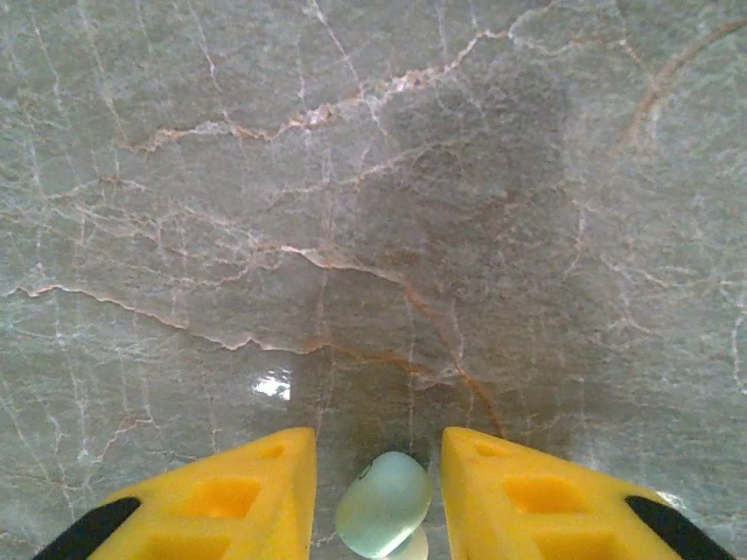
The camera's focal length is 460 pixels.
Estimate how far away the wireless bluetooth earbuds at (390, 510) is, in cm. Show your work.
True size: about 1.5 cm
Edge pixels: (354, 480), (414, 530)
Size in pixels = sqrt((414 - 354)^2 + (530 - 480)^2) = 78 px
Depth = focal length * true size / size in pixels = 460 * 1.5 / 78 = 8.8 cm
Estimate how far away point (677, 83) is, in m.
0.069
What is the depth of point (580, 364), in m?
0.083
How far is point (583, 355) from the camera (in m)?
0.083
